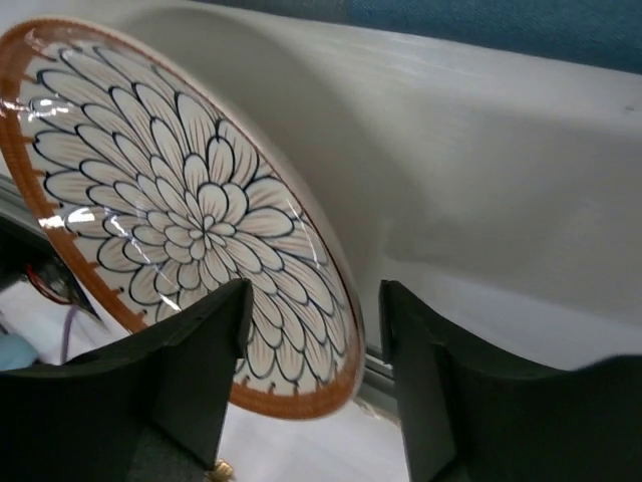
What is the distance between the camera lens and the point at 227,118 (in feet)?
0.38

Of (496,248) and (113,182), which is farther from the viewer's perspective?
(113,182)

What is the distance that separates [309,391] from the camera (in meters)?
0.19

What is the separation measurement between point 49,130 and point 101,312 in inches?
9.36

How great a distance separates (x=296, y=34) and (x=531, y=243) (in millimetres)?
99

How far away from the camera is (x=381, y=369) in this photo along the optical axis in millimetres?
210

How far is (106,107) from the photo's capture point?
17.5 centimetres

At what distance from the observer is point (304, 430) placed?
0.939 ft

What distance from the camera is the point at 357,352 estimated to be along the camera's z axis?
0.460 ft

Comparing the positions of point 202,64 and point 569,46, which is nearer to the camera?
point 569,46

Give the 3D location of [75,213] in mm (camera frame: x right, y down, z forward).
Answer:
(-147, -14, 226)

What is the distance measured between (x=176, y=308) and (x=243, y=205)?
116mm

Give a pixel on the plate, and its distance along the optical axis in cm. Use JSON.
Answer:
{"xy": [192, 201], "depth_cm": 19.1}

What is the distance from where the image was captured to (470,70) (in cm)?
10.5

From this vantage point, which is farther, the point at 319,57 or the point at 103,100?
the point at 103,100

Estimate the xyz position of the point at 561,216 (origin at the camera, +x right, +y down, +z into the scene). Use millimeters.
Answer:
(68, -6, 115)

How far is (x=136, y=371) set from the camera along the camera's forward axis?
0.224ft

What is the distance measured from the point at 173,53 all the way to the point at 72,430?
5.61 inches
